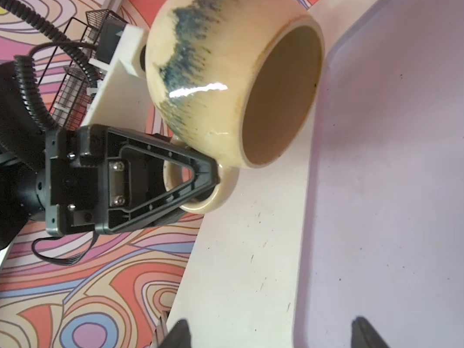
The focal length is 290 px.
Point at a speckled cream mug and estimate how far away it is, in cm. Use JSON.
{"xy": [234, 45], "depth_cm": 13.5}
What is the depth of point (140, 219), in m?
0.189
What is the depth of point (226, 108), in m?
0.141
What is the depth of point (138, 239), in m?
0.725
